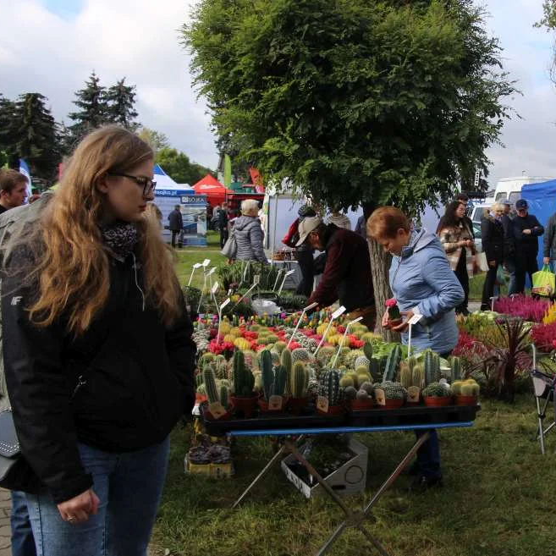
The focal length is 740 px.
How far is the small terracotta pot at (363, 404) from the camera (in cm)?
349.2
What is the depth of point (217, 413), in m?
3.355
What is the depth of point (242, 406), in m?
3.391
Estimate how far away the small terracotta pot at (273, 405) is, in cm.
341.8
